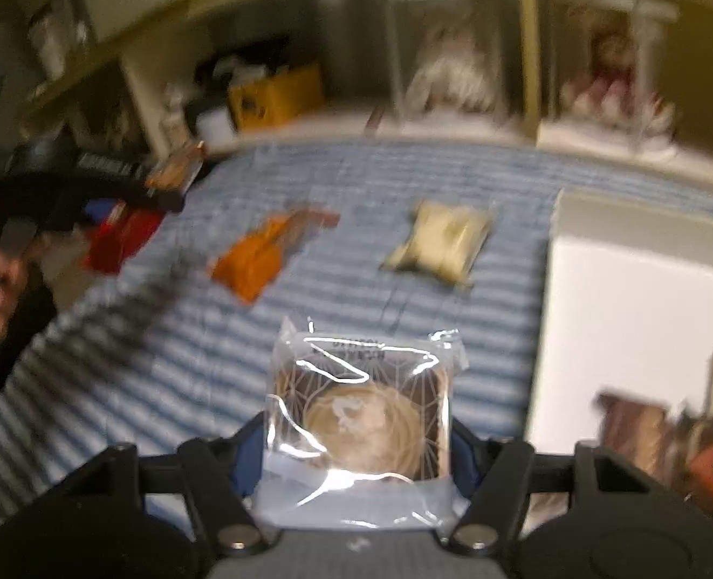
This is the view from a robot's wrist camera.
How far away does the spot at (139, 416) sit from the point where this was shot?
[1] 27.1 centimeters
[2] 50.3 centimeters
[1]
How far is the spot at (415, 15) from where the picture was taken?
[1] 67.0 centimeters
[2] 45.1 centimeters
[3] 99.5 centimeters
[2]
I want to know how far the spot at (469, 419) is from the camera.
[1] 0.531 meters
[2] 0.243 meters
[2]
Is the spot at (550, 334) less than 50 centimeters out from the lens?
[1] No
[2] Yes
[2]
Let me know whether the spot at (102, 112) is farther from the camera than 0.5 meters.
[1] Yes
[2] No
[1]
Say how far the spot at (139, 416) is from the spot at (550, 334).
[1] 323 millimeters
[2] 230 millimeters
[1]
